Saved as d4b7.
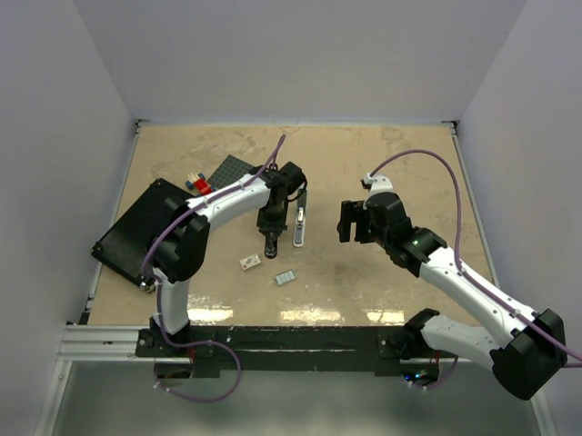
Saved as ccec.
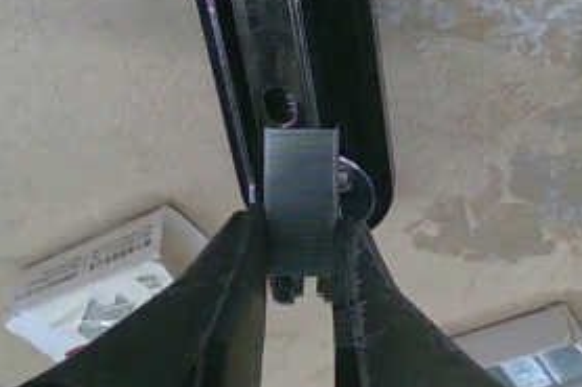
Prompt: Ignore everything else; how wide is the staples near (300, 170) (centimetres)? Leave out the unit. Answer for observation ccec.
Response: 1.3

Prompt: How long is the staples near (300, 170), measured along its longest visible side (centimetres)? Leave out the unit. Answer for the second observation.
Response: 2.7

